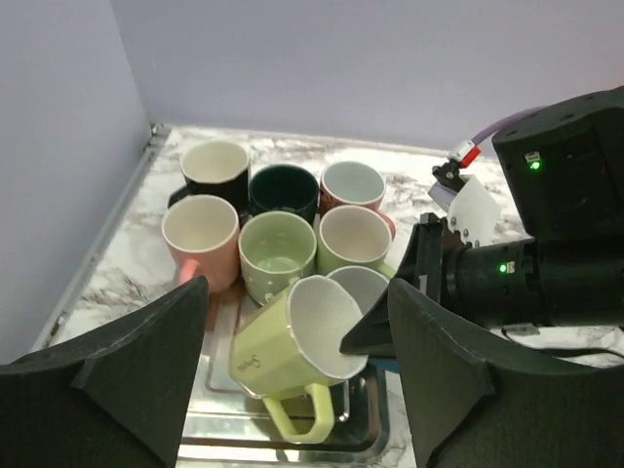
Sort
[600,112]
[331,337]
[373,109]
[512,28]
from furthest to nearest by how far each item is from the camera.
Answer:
[373,109] → [512,28] → [331,337] → [600,112]

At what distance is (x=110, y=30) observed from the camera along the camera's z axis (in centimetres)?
56.6

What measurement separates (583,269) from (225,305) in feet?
1.23

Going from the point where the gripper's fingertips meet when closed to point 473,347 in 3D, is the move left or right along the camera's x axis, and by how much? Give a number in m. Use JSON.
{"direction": "right", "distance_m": 0.040}

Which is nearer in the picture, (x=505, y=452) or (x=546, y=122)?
(x=505, y=452)

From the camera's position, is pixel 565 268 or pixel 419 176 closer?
pixel 565 268

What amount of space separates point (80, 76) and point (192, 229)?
0.908ft

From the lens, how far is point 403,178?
25.31 inches

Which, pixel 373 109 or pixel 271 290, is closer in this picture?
pixel 271 290

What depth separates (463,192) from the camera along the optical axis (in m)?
0.30

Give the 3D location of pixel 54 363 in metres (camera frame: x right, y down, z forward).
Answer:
(-0.048, 0.023, 0.069)

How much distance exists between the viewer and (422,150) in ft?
2.29

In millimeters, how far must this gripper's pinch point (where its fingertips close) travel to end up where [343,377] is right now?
148

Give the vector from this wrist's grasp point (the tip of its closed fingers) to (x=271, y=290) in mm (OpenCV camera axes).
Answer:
(-42, 38, 275)

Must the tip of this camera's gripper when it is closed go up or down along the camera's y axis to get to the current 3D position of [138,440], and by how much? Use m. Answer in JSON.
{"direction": "down", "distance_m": 0.030}

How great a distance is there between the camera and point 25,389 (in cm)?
5.6

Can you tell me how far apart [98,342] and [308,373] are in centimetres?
19.9

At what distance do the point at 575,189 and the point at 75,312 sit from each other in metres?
0.51

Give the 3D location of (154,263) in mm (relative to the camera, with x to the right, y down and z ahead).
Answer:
(-212, 33, 503)

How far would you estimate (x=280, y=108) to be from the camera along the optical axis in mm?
674

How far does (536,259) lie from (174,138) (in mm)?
615

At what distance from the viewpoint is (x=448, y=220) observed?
0.27 m

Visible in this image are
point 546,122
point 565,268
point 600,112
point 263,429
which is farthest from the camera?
point 263,429

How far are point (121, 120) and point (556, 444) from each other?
69.9 cm

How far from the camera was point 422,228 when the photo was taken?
28.3 cm

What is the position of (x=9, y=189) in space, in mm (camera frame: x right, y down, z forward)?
(-329, -53, 407)

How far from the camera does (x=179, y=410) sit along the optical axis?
118 mm
